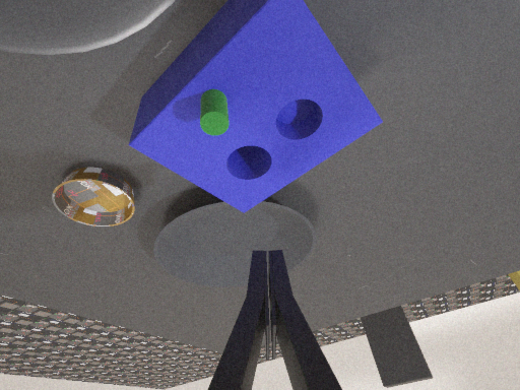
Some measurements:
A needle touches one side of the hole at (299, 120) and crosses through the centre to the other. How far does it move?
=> 2.3 centimeters.
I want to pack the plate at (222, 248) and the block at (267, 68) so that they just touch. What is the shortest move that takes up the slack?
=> 1.0 centimeters.
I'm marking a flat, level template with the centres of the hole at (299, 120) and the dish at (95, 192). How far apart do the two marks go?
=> 15.4 centimeters.
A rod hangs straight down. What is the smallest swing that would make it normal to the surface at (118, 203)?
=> 1 deg.
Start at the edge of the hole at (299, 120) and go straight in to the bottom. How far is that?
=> 1.4 centimeters.
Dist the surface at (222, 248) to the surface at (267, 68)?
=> 20.3 centimeters.
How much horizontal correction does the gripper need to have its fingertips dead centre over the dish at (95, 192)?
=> 11.7 centimeters.
